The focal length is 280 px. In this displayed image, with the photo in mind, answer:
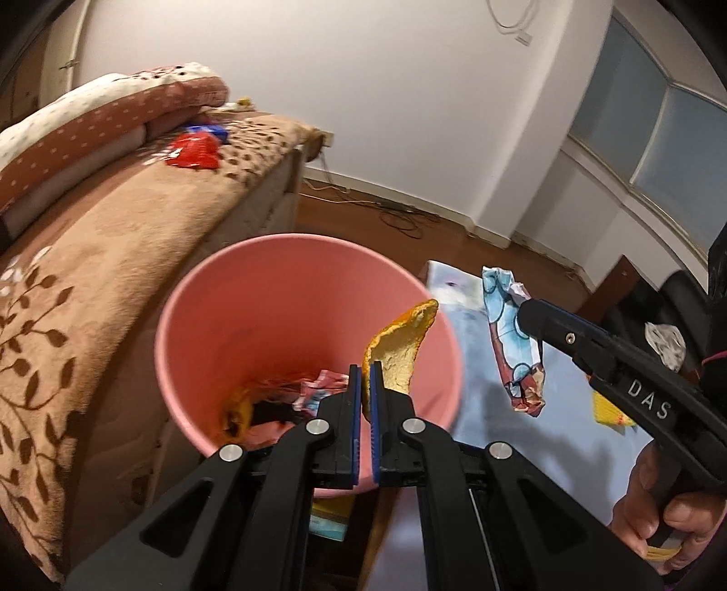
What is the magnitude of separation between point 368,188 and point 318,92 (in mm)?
676

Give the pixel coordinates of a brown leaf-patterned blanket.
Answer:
[100,282]

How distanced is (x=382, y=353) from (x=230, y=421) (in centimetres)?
22.9

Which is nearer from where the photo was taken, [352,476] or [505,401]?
[352,476]

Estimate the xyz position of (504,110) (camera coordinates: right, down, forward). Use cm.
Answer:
(81.4, -110.1, 120.1)

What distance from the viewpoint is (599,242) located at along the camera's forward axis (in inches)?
70.18

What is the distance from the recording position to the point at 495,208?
1.548 m

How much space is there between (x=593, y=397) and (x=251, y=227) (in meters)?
0.667

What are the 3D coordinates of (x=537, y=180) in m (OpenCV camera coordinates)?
(1.060, -0.730, 1.362)

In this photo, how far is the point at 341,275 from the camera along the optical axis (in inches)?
11.27

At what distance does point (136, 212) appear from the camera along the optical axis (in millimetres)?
243

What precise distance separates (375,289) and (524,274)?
1.686m

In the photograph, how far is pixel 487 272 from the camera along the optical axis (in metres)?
0.161

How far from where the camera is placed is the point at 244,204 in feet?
1.450

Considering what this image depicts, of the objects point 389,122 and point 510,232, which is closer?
point 389,122

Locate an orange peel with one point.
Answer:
(400,350)

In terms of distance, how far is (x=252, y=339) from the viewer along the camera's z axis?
1.006 feet

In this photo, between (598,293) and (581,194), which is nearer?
(598,293)

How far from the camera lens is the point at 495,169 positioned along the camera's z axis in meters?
1.442

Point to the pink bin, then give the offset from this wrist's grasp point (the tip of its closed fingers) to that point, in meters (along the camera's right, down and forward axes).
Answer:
(255,318), offset (-0.120, -0.014, 0.161)
